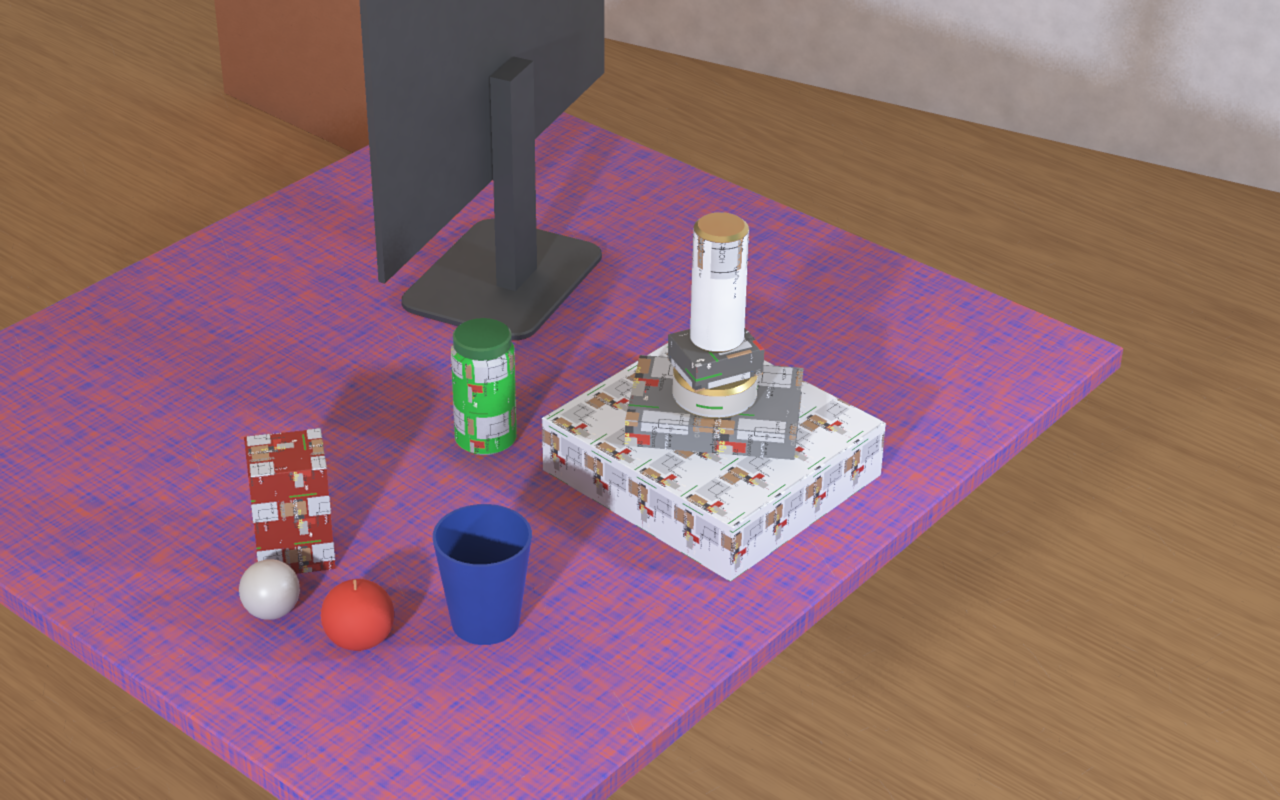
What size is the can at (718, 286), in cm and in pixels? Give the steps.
Physical span ≈ 14.0 cm
Endpoints: (717, 352), (721, 212)
Span in the image = √((721 − 717)² + (352 − 212)²) = 140 px
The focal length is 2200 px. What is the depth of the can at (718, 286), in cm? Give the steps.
Depth = focal length × physical span ÷ span in the image = 2200 × 14.0 ÷ 140 = 220.0 cm
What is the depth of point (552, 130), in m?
2.879
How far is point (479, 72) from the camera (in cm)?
237.2
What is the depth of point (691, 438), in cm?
218.9
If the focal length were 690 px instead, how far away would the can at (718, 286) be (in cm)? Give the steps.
Depth = focal length × physical span ÷ span in the image = 690 × 14.0 ÷ 140 = 69.0 cm
